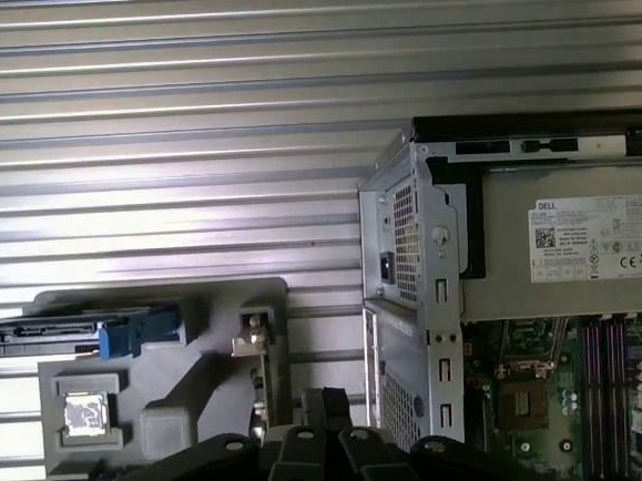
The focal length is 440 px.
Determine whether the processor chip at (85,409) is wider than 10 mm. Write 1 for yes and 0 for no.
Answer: 1
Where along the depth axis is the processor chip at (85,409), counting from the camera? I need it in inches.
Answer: 14.3 in
